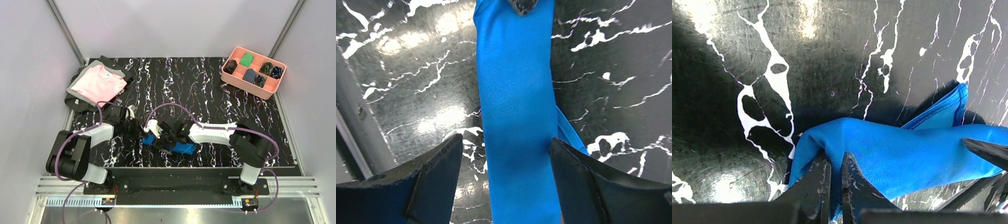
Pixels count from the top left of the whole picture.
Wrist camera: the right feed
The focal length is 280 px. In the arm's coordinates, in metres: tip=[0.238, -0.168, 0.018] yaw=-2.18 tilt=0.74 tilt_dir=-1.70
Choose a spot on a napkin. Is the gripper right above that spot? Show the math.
Napkin: at (898, 154)
Spot straight below the gripper: (828, 148)
Offset right in the image ≈ 0.038 m
Offset up in the image ≈ -0.011 m
Image right, in the arm's axes = (cos(yaw), sin(yaw)) = (cos(-2.18), sin(-2.18)) = (-0.572, -0.820)
Image up, in the arm's axes = (-sin(yaw), cos(yaw)) = (0.820, -0.572)
Move = offset right × image right + offset up × image up = 0.038 × (-0.572, -0.820) + (-0.011) × (0.820, -0.572) = (-0.031, -0.025) m
New position = tip + move = (0.238, -0.168) + (-0.031, -0.025) = (0.207, -0.193) m
Length of the move = √((-0.031)² + (-0.025)²) = 0.040 m
Lined up (within 0.02 m)? 0.040 ≥ 0.02, so no
